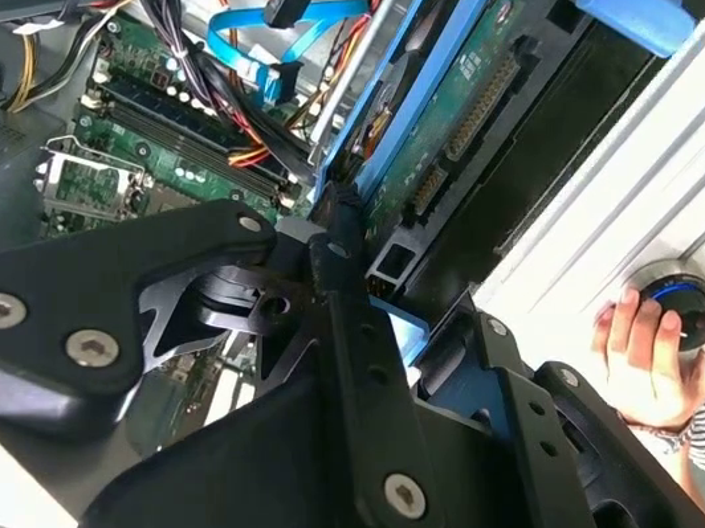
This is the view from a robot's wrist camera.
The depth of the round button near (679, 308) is 0.415 m.
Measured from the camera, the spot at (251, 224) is 0.110 m away.
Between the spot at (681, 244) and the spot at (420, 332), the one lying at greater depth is the spot at (681, 244).
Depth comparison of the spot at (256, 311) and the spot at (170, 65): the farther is the spot at (170, 65).
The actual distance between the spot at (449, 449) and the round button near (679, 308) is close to 0.413 m.
